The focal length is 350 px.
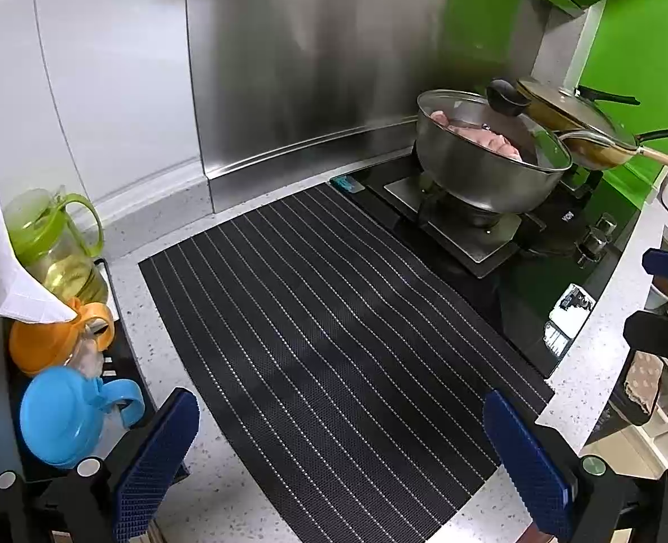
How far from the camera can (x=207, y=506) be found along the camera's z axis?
23.1 centimetres

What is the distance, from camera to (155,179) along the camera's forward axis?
15.24 inches

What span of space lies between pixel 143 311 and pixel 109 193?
0.152 metres

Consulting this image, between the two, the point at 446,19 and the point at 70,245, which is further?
the point at 446,19

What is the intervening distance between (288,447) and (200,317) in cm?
17.0

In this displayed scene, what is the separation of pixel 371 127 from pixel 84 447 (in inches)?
22.97

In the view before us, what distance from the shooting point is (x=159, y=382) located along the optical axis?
0.992 feet

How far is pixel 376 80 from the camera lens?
1.620 feet

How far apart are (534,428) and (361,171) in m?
0.520

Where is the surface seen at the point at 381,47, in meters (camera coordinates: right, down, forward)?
(0.071, -0.346, 0.452)

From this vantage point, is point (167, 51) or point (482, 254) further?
point (482, 254)

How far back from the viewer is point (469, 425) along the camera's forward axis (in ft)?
0.977

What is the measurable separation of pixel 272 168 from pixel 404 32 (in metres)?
0.307

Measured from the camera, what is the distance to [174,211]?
42.3cm

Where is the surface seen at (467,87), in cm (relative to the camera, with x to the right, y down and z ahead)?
(28.3, -40.2, 63.5)

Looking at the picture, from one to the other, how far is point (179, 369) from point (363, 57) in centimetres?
48.0

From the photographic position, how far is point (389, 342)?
355 mm

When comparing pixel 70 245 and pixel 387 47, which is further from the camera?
pixel 387 47

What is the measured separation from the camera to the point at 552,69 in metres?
0.685

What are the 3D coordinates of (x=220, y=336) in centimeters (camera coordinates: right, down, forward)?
(-11.8, 6.6, 34.3)

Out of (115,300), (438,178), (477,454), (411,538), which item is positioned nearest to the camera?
(411,538)

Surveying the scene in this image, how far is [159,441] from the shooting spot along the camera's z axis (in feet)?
0.253

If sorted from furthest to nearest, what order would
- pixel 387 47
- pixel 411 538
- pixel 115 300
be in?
pixel 387 47 → pixel 115 300 → pixel 411 538
